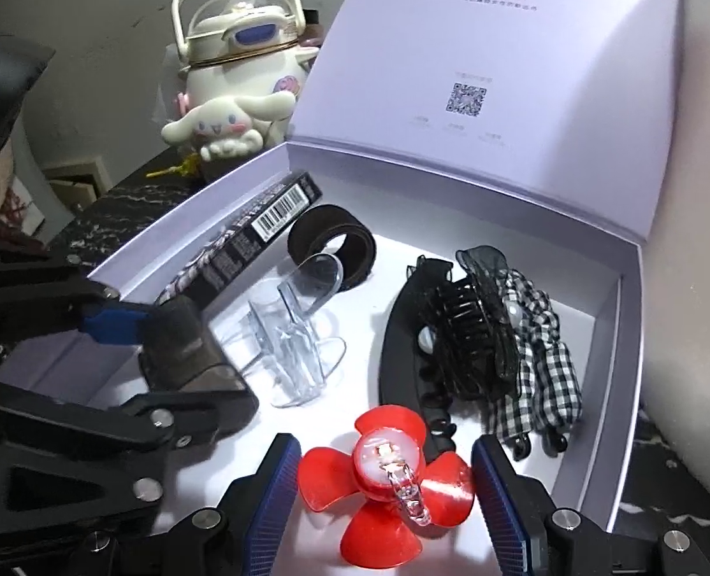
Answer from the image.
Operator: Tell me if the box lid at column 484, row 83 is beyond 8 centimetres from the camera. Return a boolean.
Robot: true
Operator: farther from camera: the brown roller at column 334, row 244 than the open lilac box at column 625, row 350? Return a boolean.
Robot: true
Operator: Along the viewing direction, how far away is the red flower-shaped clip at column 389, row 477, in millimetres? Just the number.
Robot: 88
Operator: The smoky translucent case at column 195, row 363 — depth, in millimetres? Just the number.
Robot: 131
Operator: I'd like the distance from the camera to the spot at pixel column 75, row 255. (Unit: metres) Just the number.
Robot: 0.279
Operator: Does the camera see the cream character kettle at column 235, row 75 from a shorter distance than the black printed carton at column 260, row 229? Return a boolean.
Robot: false
